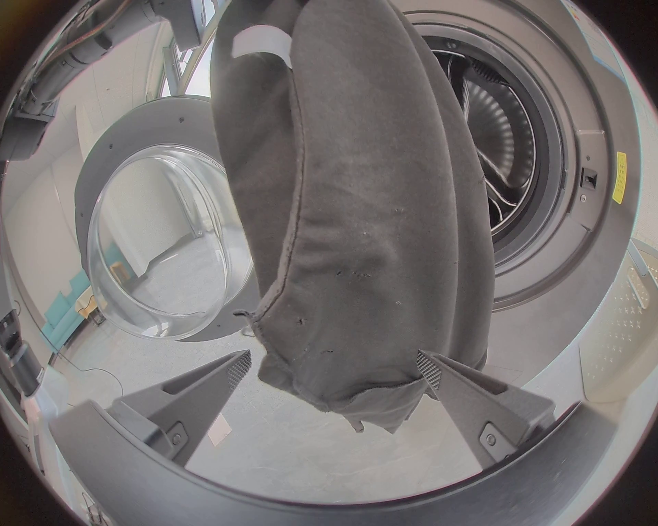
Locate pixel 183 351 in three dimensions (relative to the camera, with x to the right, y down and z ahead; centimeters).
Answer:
(-65.7, 40.3, 61.0)

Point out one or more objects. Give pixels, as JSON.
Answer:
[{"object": "hem", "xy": [342, 397]}]

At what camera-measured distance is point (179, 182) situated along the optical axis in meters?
0.197

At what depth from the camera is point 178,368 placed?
537mm

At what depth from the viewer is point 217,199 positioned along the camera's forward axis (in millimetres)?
215

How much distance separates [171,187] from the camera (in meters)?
0.196

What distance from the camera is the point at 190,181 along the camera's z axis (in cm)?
20.3

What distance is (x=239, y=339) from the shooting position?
2.060ft

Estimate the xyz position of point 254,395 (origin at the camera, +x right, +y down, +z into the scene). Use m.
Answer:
(-0.224, 0.395, 0.428)

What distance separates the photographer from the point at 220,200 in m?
0.214

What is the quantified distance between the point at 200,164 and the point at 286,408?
0.566 m

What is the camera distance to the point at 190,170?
0.198 m
